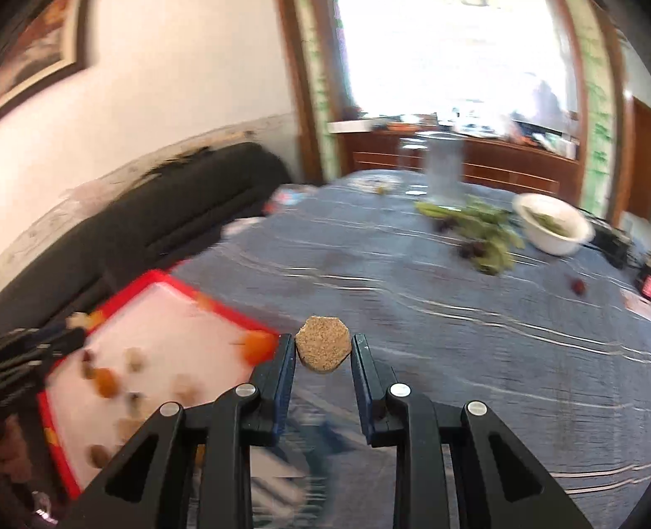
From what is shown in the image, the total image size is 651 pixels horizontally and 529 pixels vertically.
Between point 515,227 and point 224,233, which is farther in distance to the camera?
point 224,233

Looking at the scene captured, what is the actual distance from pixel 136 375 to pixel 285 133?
1701 millimetres

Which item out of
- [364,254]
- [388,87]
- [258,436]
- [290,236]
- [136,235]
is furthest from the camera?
[388,87]

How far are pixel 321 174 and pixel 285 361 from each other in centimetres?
163.6

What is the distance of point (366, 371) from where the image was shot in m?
0.089

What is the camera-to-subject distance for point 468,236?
360mm

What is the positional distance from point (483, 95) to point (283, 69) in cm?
124.7

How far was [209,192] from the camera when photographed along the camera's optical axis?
1.034m

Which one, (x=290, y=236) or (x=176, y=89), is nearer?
(x=290, y=236)

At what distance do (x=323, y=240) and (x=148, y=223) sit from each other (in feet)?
2.721

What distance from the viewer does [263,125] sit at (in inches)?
56.11

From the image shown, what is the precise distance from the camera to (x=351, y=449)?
0.490 ft

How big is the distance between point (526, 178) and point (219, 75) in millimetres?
1596

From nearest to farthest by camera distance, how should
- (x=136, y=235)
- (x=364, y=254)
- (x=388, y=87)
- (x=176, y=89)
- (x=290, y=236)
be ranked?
1. (x=364, y=254)
2. (x=290, y=236)
3. (x=136, y=235)
4. (x=176, y=89)
5. (x=388, y=87)

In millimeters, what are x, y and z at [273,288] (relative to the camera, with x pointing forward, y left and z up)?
(324, 66, -30)

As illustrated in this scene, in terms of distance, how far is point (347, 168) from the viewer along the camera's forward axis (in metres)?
1.337

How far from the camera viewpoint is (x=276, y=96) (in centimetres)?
141.0

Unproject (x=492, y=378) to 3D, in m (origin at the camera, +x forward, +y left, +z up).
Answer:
(0.172, -0.145, -0.096)

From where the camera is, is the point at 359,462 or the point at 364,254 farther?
the point at 364,254

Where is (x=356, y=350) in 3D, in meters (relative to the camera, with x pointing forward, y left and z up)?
(0.106, -0.013, -0.037)

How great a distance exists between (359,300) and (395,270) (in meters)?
0.070

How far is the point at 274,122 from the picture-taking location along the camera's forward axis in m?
1.473

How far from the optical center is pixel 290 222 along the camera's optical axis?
1.579 ft
